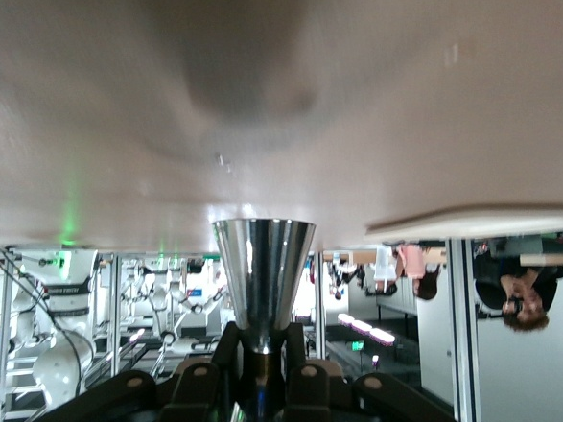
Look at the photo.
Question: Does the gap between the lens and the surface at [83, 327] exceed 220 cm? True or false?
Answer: False.

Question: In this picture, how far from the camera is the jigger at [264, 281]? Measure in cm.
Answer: About 12.9 cm.

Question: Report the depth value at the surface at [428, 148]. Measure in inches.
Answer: About 7.0 in.

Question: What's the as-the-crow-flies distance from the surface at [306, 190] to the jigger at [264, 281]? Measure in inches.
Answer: About 6.3 in.

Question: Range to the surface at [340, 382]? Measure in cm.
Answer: About 11.9 cm.

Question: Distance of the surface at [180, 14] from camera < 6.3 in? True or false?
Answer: True.

